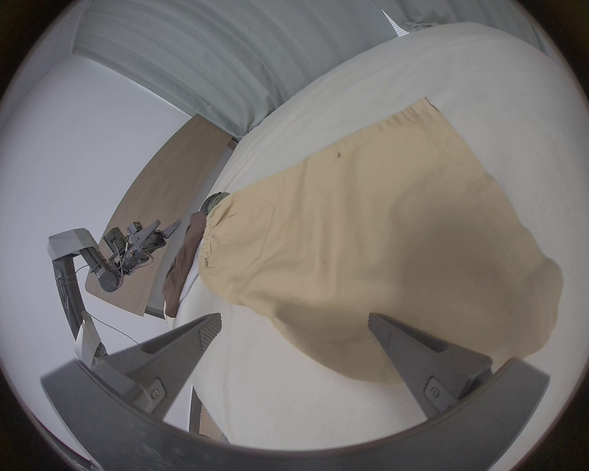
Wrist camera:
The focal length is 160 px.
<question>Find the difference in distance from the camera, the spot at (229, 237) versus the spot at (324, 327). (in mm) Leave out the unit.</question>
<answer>194</answer>
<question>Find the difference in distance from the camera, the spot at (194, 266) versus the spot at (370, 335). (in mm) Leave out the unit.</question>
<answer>356</answer>
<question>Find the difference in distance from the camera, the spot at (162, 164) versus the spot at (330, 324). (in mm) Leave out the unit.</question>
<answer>698</answer>
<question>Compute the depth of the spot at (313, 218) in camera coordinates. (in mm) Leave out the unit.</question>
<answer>190</answer>
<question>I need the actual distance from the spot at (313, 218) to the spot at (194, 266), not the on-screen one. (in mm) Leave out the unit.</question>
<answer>450</answer>
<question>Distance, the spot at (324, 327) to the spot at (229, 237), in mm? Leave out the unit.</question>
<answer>263</answer>
